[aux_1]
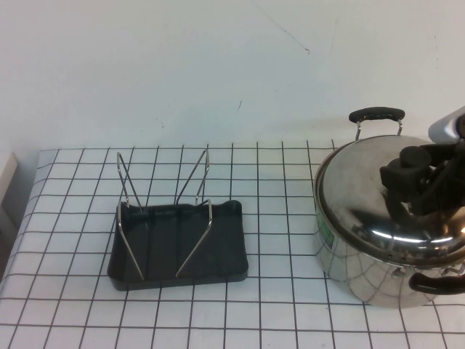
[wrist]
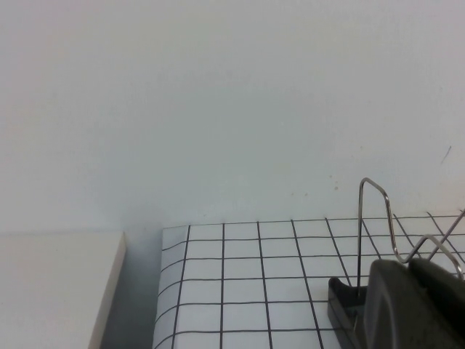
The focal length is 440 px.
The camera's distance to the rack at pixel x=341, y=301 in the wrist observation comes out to 43.8 cm.
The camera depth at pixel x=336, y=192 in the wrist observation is 61.9 cm.
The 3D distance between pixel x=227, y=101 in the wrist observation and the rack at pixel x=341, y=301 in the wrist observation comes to 27.0 cm.
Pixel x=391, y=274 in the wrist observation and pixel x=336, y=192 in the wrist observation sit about 53.1 cm from each other.
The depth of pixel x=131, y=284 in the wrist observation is 68.0 cm.
